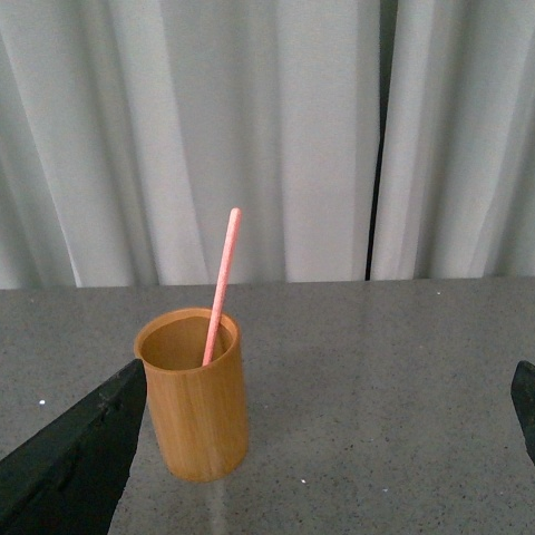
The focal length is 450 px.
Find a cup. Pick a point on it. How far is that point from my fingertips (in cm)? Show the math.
Where the fingertips would meet: pixel (319, 372), depth ≈ 10.0 cm
Cup: pixel (196, 401), depth ≈ 32.4 cm
Forward = object depth − fingertip depth = 32.4 − 10.0 = 22.4 cm
Right of the fingertips ≈ -7.2 cm
Down from the fingertips ≈ 7.2 cm
Total distance = √(forward² + right² + down²) = √(22.4² + (-7.2)² + 7.2²) = 24.6 cm
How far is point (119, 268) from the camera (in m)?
0.655
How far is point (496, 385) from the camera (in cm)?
47.5
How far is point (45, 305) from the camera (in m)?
0.614
